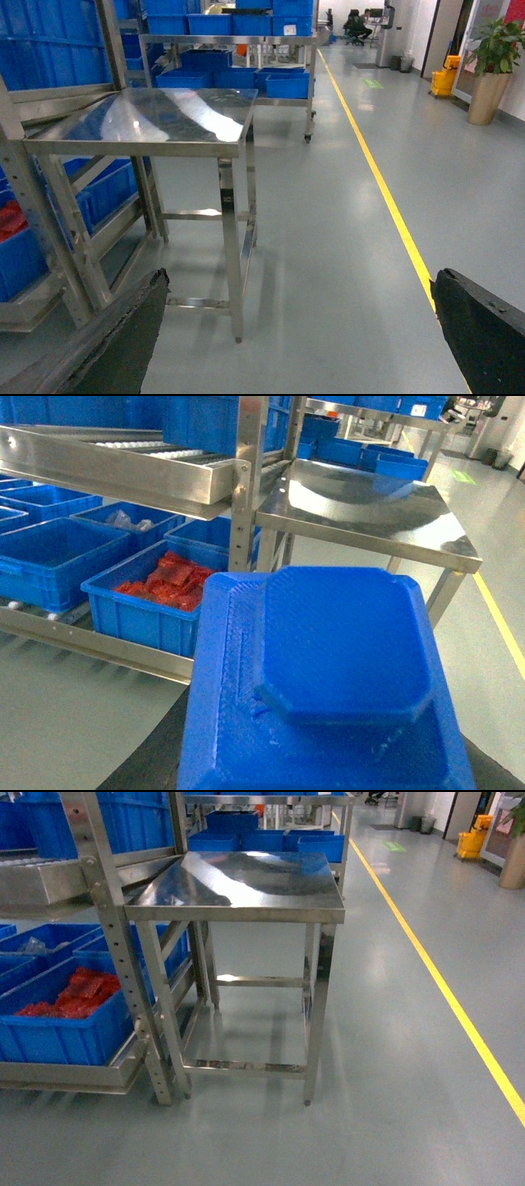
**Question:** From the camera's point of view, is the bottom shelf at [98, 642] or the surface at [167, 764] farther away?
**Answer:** The bottom shelf at [98, 642].

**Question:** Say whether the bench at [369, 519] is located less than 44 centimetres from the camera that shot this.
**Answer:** No.

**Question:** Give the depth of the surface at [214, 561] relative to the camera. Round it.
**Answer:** 130 centimetres.

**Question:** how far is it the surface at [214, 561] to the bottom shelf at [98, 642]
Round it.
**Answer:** 51 centimetres.

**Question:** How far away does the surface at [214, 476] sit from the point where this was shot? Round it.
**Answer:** 64 centimetres.

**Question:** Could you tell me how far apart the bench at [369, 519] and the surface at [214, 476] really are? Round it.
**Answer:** 44 centimetres.

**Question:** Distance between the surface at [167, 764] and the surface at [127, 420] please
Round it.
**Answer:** 132 centimetres.

